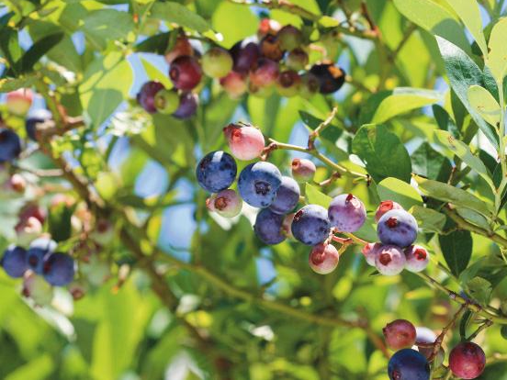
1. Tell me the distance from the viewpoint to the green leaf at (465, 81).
27.8 centimeters
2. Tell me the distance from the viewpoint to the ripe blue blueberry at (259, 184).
29.3 centimeters
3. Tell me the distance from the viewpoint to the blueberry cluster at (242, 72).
36.9 centimeters
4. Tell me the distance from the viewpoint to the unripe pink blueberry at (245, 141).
29.4 centimeters
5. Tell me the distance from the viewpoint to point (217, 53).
35.4 centimeters
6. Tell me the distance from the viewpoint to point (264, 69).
35.6 centimeters
